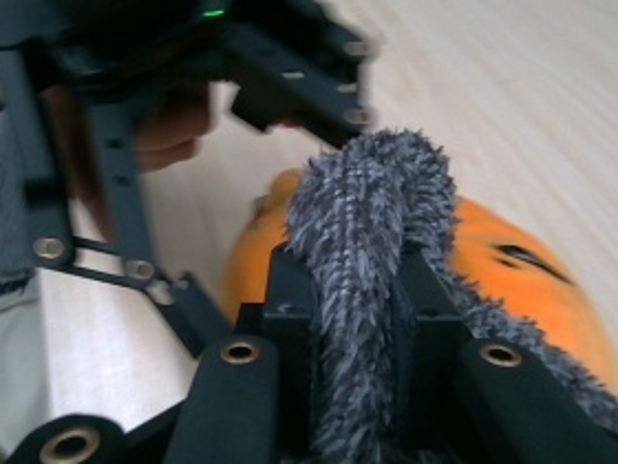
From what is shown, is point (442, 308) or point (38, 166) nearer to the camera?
point (442, 308)

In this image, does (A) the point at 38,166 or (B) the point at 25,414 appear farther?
(B) the point at 25,414

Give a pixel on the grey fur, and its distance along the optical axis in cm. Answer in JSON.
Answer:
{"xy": [367, 230], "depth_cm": 9.0}

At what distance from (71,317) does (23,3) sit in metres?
0.14

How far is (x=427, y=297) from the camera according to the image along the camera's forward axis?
0.08 meters

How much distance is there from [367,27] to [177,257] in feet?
0.84

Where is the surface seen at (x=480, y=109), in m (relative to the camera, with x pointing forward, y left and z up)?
(0.334, -0.117, 0.084)

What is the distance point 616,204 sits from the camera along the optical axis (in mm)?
289

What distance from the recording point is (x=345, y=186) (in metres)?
0.10

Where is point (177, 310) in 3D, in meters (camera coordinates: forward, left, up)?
(0.122, 0.034, -0.020)

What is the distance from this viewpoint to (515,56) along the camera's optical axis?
379 mm

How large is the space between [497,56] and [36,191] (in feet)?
1.18

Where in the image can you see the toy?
(510, 275)

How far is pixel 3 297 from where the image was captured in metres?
0.33

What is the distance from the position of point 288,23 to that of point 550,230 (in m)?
0.20

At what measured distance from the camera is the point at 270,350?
6.8cm

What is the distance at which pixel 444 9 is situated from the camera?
41.4 cm

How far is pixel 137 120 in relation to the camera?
0.14 metres

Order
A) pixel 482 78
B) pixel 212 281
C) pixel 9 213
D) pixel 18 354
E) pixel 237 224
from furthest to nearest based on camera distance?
pixel 9 213
pixel 482 78
pixel 18 354
pixel 237 224
pixel 212 281
